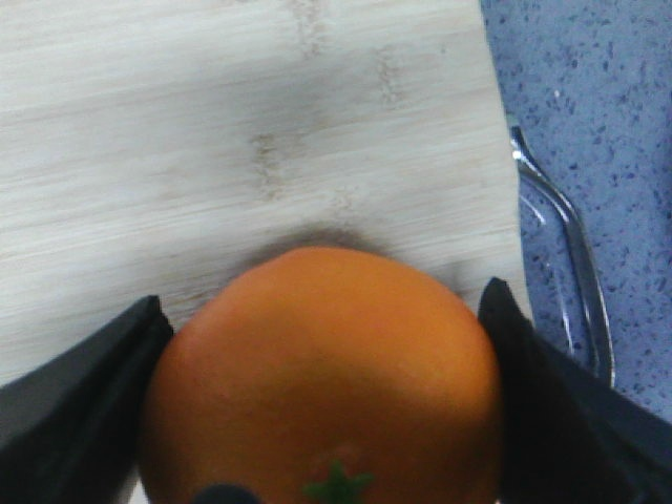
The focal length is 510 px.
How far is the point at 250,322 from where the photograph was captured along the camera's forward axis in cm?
9.1

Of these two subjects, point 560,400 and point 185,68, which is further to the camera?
point 185,68

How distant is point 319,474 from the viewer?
79mm

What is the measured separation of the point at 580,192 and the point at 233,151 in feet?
0.363

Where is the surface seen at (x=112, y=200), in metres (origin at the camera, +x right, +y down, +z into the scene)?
(-0.061, -0.008, 0.140)

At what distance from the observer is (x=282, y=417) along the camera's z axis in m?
0.082

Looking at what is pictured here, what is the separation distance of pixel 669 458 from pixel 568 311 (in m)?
0.099

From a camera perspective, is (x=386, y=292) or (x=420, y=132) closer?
(x=386, y=292)

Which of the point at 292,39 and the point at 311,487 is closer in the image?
the point at 311,487

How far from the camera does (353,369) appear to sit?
85mm

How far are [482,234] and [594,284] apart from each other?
0.043 meters

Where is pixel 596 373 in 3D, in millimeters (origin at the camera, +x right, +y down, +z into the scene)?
(80, 44, 159)

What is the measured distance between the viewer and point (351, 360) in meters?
0.086

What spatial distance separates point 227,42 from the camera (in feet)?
0.478

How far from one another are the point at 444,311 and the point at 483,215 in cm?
5.9

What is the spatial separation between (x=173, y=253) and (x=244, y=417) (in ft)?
0.229

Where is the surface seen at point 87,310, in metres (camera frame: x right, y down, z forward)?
(-0.066, 0.022, 0.138)

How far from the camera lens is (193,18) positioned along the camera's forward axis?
0.477 feet

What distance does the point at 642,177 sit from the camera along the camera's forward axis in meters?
0.170

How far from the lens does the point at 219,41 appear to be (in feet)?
0.478

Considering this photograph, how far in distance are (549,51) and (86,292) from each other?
0.160 meters
